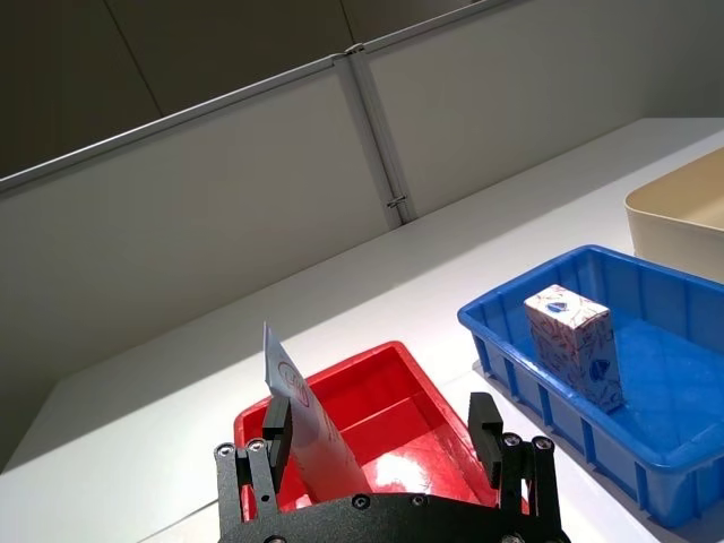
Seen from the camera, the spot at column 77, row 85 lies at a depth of 200.7 centimetres.
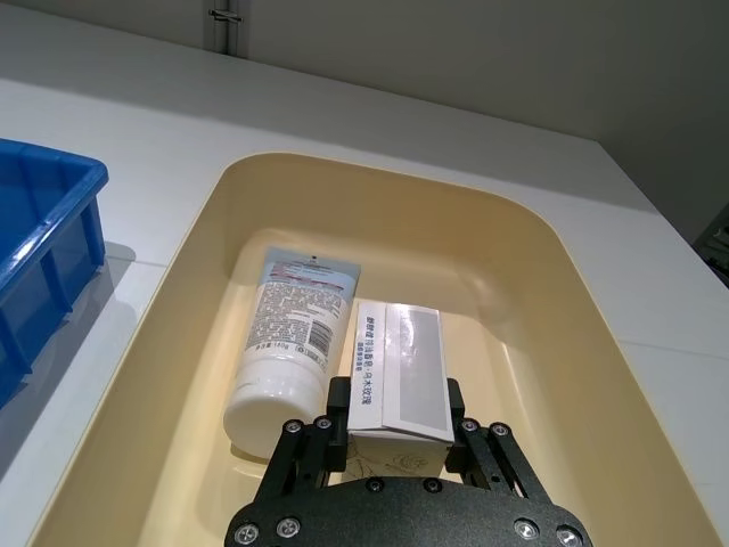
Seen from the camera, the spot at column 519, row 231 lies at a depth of 35.7 centimetres.
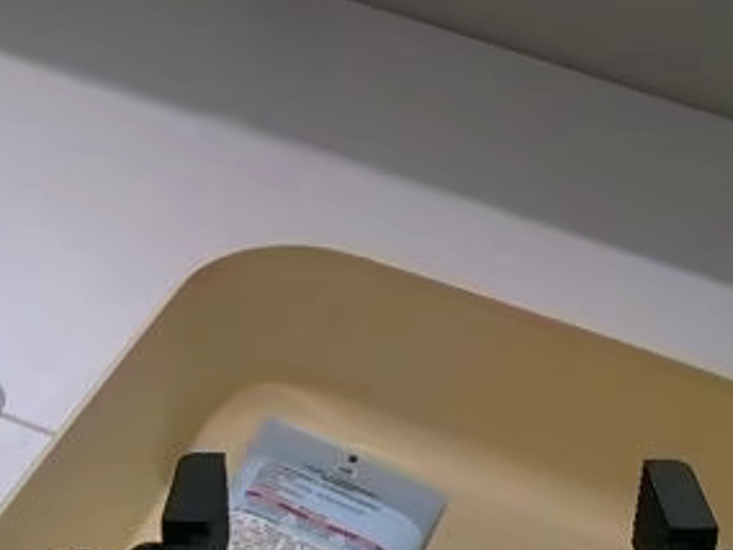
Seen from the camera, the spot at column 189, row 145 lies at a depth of 56.9 centimetres.
